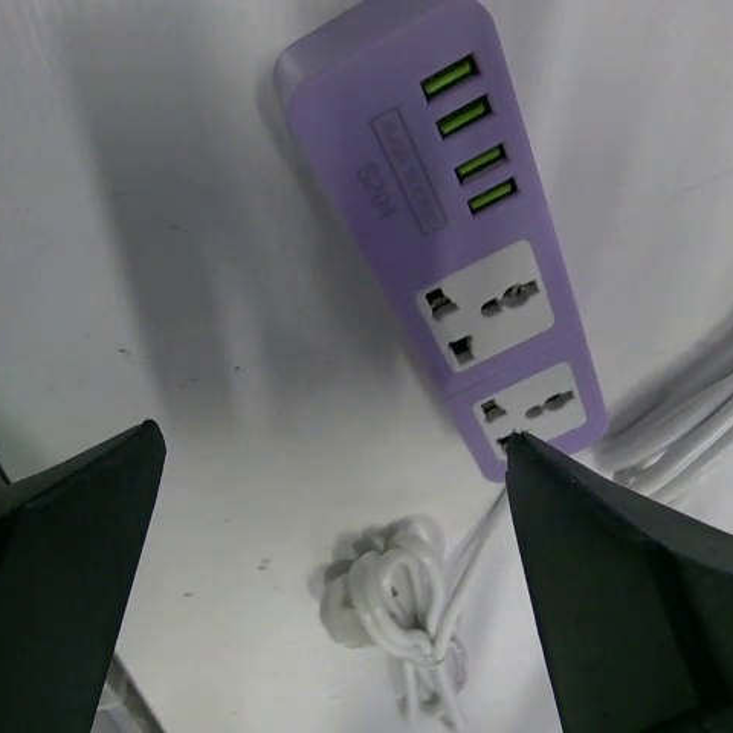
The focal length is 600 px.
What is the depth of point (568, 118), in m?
0.169
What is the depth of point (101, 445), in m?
0.127
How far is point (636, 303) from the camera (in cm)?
21.8
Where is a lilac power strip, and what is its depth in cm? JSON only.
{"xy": [397, 95], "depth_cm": 12.8}
